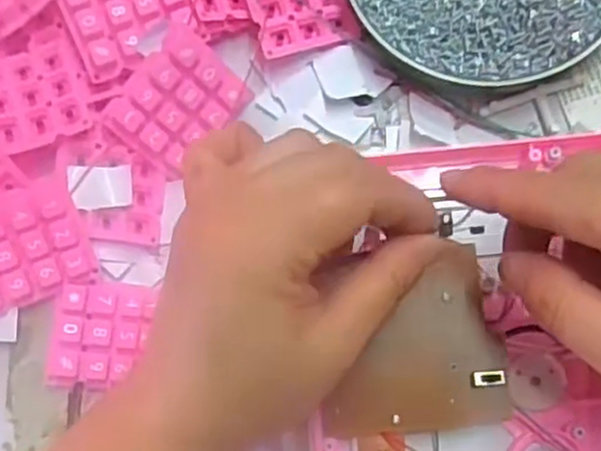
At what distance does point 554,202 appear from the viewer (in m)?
0.220

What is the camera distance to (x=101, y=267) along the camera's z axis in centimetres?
34.1

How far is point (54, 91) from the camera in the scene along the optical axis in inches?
13.38

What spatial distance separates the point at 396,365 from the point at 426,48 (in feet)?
0.518

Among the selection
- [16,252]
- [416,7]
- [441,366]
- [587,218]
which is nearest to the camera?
[587,218]

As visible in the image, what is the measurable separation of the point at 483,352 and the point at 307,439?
7.9 centimetres

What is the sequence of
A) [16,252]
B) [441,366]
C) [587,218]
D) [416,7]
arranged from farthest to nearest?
[416,7], [16,252], [441,366], [587,218]

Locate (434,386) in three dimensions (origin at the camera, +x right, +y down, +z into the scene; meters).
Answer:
(0.054, 0.065, 0.286)

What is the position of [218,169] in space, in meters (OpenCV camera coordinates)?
(-0.031, -0.021, 0.270)

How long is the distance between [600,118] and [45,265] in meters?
0.268

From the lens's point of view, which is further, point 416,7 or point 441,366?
point 416,7

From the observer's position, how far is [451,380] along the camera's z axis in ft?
0.936

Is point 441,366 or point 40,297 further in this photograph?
point 40,297

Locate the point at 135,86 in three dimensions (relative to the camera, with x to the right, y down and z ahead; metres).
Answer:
(-0.077, -0.064, 0.342)

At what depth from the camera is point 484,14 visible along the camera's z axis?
1.160 feet

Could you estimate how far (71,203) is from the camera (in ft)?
1.084

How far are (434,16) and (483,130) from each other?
0.061 metres

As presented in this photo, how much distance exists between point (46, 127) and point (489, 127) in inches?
8.15

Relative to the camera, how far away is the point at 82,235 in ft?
1.087

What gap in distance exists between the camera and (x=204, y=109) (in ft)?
1.144

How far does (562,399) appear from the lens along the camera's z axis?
0.288m

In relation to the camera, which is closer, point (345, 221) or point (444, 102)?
point (345, 221)
